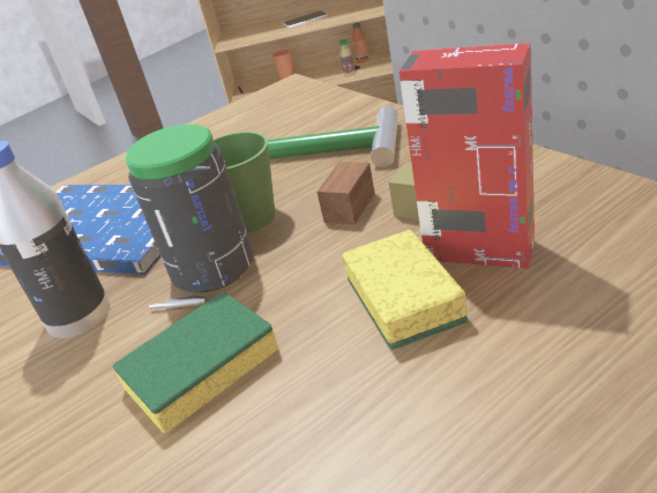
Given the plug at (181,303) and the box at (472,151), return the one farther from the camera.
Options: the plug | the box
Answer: the plug
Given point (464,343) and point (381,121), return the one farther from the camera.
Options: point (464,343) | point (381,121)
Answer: point (381,121)
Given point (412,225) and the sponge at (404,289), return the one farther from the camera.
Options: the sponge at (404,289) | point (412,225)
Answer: point (412,225)
